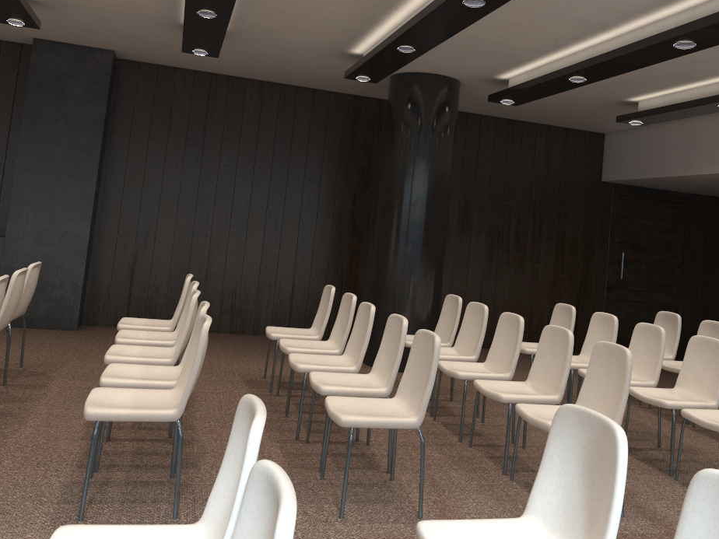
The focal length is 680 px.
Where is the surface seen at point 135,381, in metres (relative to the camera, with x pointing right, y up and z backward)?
(-1.23, -0.61, -3.86)

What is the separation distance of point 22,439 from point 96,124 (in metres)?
4.32

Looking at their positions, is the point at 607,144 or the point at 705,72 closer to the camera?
the point at 705,72

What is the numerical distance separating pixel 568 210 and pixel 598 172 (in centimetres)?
74

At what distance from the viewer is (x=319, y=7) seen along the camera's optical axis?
5.23 m

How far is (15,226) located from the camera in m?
7.38

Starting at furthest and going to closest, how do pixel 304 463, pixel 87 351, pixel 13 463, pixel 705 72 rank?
pixel 87 351, pixel 705 72, pixel 304 463, pixel 13 463

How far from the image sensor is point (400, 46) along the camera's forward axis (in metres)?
5.31

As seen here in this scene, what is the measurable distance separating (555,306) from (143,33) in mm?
4970

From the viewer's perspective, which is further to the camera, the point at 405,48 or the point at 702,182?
the point at 702,182

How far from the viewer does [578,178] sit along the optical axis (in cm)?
961

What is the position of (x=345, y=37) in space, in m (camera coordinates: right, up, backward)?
(-0.13, 2.11, -6.03)

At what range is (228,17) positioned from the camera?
4.98m

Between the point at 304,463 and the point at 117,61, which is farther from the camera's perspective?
the point at 117,61

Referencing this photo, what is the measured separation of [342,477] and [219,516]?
2.06 meters

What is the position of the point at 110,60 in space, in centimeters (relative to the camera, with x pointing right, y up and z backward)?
(-281, 235, -747)

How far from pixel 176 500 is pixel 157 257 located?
5.21m

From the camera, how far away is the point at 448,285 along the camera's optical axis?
30.2ft

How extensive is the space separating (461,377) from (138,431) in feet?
7.24

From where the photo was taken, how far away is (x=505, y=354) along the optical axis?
5378 millimetres

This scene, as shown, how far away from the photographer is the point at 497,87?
742cm

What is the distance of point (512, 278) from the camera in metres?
9.45

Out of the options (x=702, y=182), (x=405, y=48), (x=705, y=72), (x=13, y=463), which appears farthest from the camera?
(x=702, y=182)
